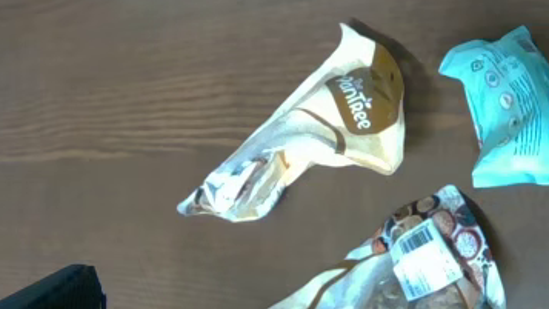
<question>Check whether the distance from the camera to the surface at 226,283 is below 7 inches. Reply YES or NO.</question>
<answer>NO</answer>
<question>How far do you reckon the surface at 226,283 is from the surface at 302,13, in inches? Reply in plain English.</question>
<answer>It's about 10 inches.</answer>
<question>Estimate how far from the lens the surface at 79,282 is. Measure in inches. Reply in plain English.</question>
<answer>It's roughly 4 inches from the lens.</answer>
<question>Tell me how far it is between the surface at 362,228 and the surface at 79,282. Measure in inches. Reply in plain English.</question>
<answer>It comes to 13 inches.</answer>
